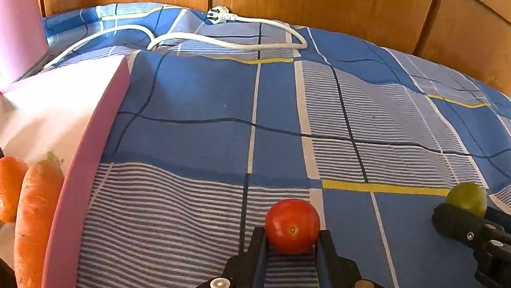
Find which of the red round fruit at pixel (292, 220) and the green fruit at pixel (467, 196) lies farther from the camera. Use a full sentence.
Depth comparison of the red round fruit at pixel (292, 220) and the green fruit at pixel (467, 196): the farther is the green fruit.
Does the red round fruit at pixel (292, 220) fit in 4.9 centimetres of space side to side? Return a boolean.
true
